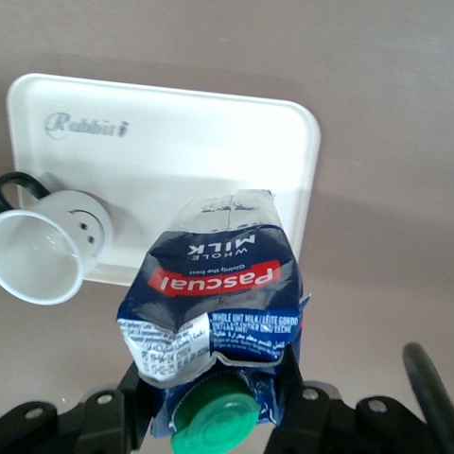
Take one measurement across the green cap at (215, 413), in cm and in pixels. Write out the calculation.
Physical size ≈ 2.9 cm
Edge pixels: (175, 413), (258, 413)
Apparent size = 258 - 175 = 83 px
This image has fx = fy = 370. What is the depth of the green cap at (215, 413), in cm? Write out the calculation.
Distance from the camera = focal length * physical size / apparent size = 370 * 2.9 / 83 = 12.9 cm
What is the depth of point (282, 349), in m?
0.129
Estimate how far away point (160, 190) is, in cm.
38.8
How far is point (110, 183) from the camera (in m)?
0.390
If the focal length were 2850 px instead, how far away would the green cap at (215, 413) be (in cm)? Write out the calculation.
Distance from the camera = focal length * physical size / apparent size = 2850 * 2.9 / 83 = 99.6 cm
